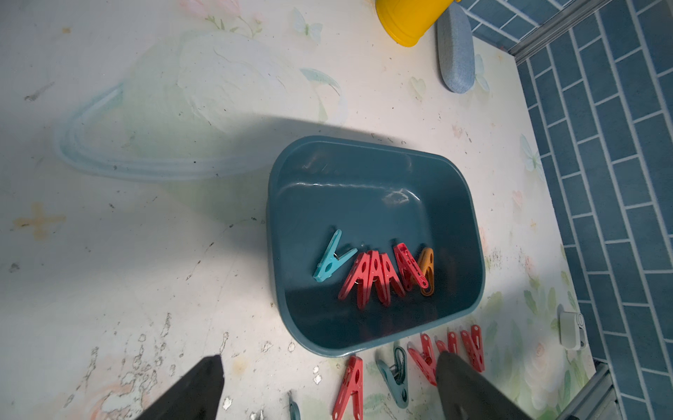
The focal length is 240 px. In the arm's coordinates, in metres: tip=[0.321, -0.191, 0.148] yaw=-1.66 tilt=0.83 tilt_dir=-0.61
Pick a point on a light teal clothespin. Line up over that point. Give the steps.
Light teal clothespin: pixel (332, 258)
Where the gripper would land: (257, 314)
Error right in the picture ≈ 0.068 m
Error up in the picture ≈ 0.048 m
Picture right, in the arm's axes = (cos(yaw), sin(yaw)) = (cos(-1.66), sin(-1.66)) = (-0.089, -0.996)
Picture up, in the arm's axes = (-sin(yaw), cos(yaw)) = (0.996, -0.089)
Move = error right * picture right + error up * picture up = 0.068 * (-0.089, -0.996) + 0.048 * (0.996, -0.089) = (0.042, -0.072) m
Target = tip + move = (0.321, -0.191) + (0.042, -0.072) = (0.363, -0.263) m
Length of the move = sqrt(0.042^2 + (-0.072)^2) = 0.083 m
Lined up to begin with (within 0.02 m)? 0.083 >= 0.02, so no
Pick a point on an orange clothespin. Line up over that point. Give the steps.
Orange clothespin: pixel (426, 270)
Where the gripper would land: (257, 314)
Error right in the picture ≈ 0.203 m
Error up in the picture ≈ 0.038 m
Picture right, in the arm's axes = (cos(yaw), sin(yaw)) = (cos(-1.66), sin(-1.66)) = (-0.089, -0.996)
Picture up, in the arm's axes = (-sin(yaw), cos(yaw)) = (0.996, -0.089)
Move = error right * picture right + error up * picture up = 0.203 * (-0.089, -0.996) + 0.038 * (0.996, -0.089) = (0.020, -0.206) m
Target = tip + move = (0.321, -0.191) + (0.020, -0.206) = (0.341, -0.397) m
Length of the move = sqrt(0.020^2 + (-0.206)^2) = 0.207 m
Lined up to begin with (within 0.02 m)? 0.207 >= 0.02, so no
